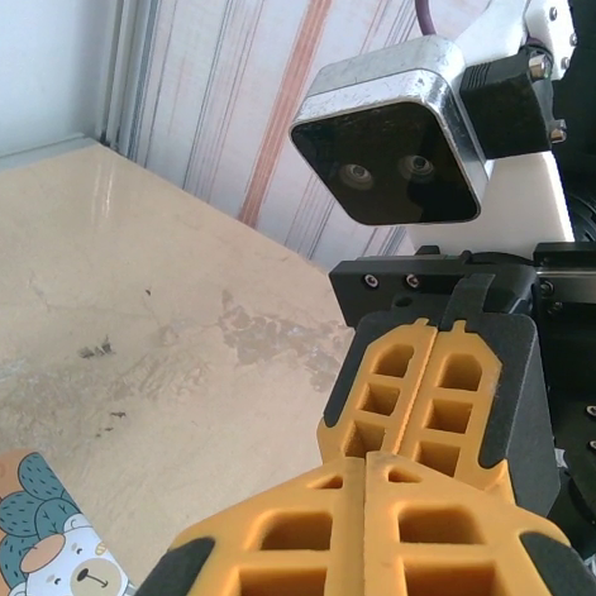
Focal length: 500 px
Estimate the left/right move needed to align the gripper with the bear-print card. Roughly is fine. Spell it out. left one hundred seventy-three millimetres
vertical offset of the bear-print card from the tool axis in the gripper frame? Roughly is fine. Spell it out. down one hundred fifty-nine millimetres
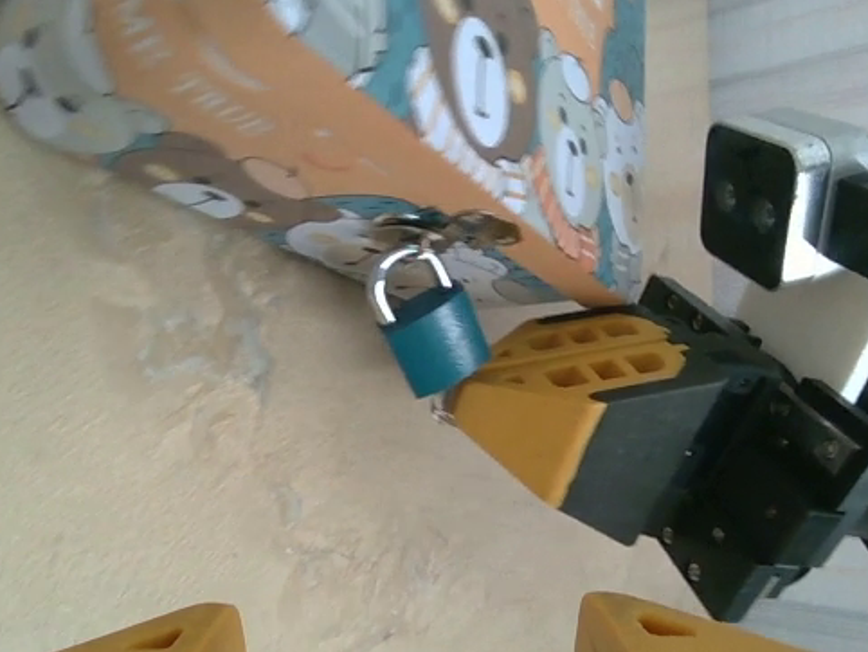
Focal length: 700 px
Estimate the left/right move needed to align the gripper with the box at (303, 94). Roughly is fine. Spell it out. left seventeen millimetres
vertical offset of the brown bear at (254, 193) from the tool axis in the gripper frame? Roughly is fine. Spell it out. up thirty-eight millimetres
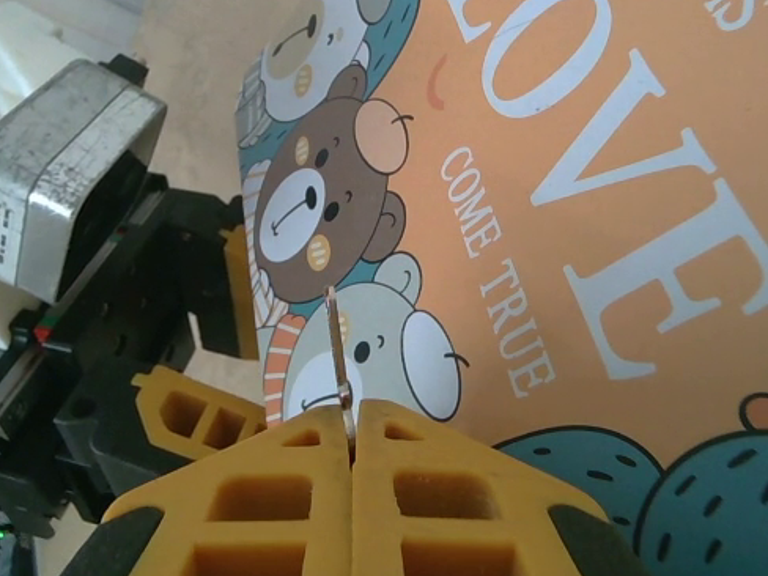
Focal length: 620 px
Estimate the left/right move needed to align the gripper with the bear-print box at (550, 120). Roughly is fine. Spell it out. right thirty millimetres
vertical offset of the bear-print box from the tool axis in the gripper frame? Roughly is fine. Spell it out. up forty-one millimetres
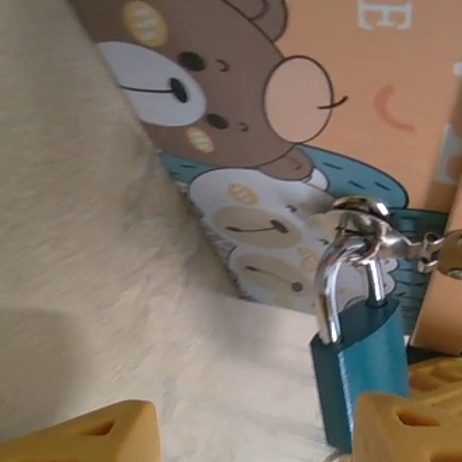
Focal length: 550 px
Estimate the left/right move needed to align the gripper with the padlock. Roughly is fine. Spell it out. right twenty-one millimetres
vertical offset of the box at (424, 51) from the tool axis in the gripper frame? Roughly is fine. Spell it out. up sixty-one millimetres
